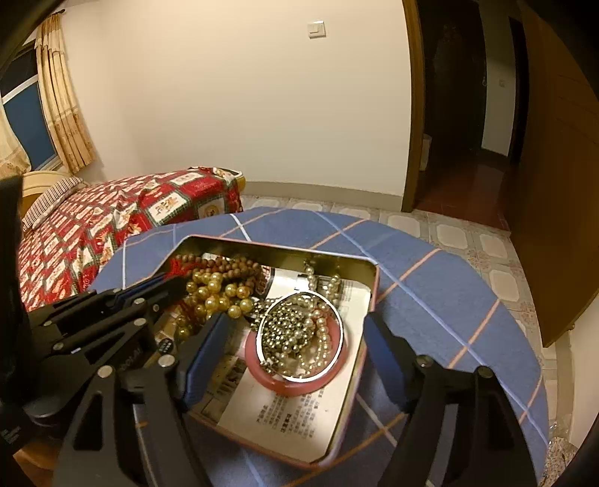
How far is the blue checked cloth at column 441, row 285 from where the picture was taken? 18.1 cm
When you look at this picture and think about how far things are from the camera, which would you say is nearer, point column 255, row 349 or the printed paper at column 284, row 412? The printed paper at column 284, row 412
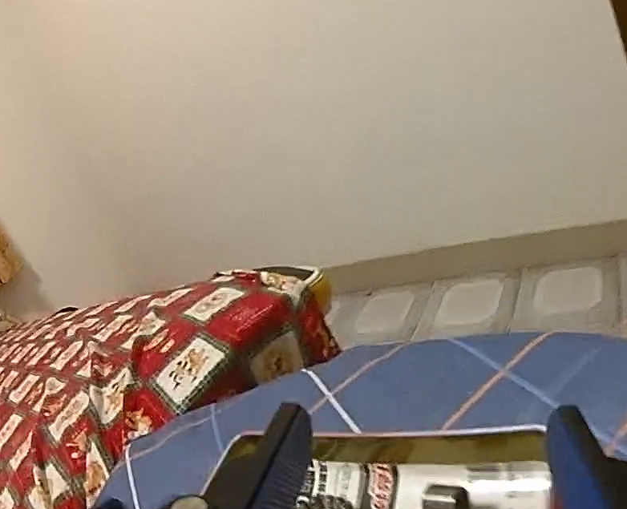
How far is point column 260, row 296 from where the picture was taken? 62.7 cm
When you look at this picture and think about how far things are from the camera, which would you say is nearer, point column 618, row 261 or point column 334, row 215? Point column 618, row 261
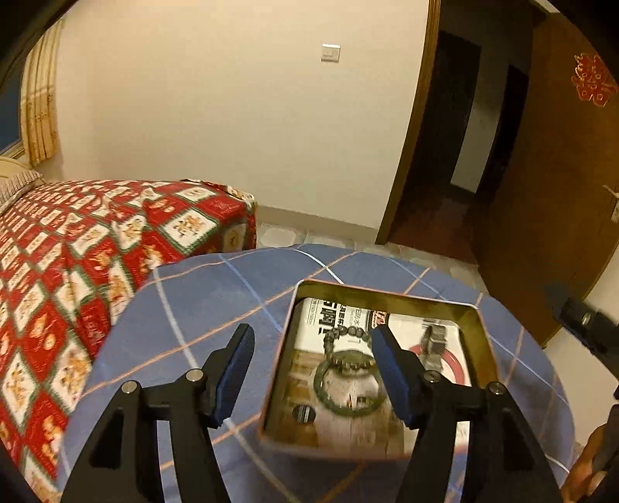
How far is the tin at column 481, row 341 from where the picture was taken? 19.1 cm
When you look at this picture and think about how far things are from the camera, which would you say is nearer, point column 262, row 382 or the table at column 185, row 310? Point column 262, row 382
